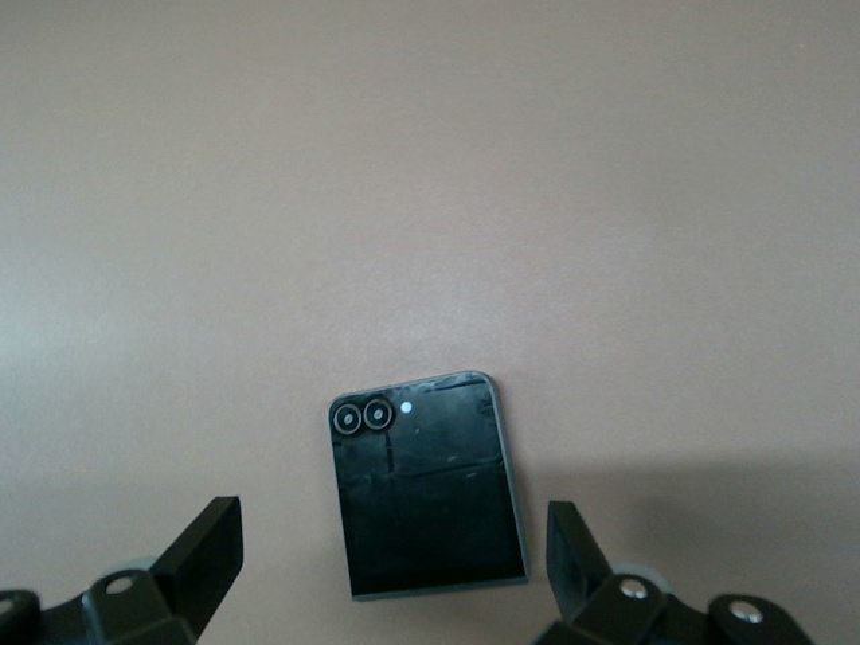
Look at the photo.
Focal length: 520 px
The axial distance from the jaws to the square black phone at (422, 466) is 2.0 inches.
